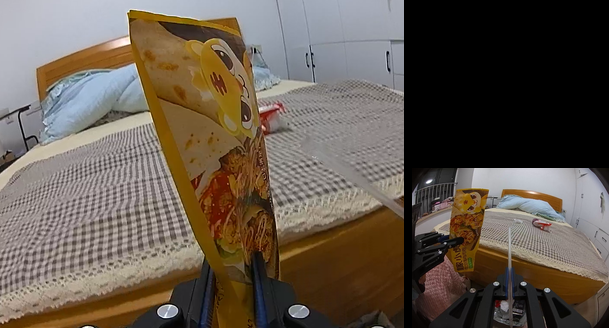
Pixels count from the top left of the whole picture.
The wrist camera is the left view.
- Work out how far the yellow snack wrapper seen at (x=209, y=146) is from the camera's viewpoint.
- 92 millimeters
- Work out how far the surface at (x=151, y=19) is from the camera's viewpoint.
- 86 millimeters
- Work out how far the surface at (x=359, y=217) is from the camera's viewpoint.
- 271 millimeters
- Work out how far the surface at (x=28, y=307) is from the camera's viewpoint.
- 219 millimeters
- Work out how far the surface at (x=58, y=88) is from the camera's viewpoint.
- 1659 millimeters
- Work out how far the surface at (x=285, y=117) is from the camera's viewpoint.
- 678 millimeters
